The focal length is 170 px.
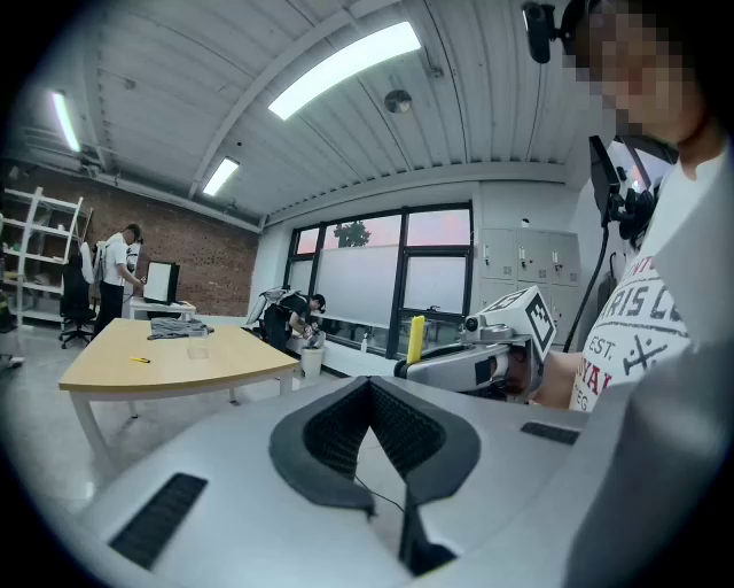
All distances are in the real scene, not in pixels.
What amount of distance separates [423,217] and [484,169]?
3.461ft

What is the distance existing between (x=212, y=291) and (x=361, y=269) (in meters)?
3.455

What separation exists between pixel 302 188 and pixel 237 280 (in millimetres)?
2712

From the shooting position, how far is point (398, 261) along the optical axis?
7.914ft

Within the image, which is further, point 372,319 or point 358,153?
point 372,319

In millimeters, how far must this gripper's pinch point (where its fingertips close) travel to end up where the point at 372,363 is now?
2350

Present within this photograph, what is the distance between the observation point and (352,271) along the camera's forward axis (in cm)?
288.6

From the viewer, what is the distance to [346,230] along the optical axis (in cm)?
305.4

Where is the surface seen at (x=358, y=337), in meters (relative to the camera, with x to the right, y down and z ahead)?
(-0.166, 0.691, 2.740)

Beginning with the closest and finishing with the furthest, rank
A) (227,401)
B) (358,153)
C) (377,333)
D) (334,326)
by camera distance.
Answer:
(227,401), (358,153), (377,333), (334,326)

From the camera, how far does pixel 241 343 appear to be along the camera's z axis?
3.077ft

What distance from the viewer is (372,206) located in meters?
2.611

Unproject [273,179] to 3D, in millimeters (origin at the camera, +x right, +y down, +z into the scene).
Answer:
(-1603, -1933, 2395)

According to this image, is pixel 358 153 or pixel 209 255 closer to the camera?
pixel 358 153

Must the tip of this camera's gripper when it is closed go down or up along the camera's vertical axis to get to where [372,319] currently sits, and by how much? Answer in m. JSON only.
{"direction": "down", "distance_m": 0.338}

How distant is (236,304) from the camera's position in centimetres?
364.5

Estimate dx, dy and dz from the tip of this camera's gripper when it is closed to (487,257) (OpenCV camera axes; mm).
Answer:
(983, -357, 1151)

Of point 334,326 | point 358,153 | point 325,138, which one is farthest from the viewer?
point 334,326

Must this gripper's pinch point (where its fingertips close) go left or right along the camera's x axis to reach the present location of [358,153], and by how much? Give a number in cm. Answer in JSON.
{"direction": "left", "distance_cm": 13.9}

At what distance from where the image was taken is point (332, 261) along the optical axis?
3.140 meters

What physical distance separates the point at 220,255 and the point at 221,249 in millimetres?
140

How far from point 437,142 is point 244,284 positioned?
4.731 meters

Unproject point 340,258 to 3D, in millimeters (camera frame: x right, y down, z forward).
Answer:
(-515, -636, 3053)

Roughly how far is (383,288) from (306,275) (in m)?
1.776

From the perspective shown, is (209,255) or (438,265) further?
(209,255)

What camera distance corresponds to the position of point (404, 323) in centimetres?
236.5

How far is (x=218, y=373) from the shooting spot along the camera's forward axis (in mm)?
535
